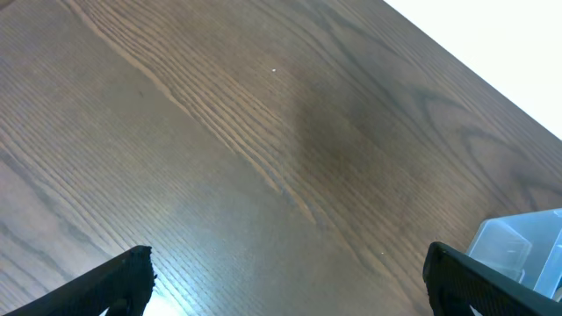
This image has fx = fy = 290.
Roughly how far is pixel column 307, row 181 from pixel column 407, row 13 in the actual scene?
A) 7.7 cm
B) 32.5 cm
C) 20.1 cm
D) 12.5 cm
B)

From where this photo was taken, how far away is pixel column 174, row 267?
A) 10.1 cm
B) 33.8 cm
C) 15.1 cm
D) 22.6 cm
B)

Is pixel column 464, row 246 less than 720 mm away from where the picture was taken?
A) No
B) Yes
B)

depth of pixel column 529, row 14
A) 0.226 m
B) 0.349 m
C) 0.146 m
B)

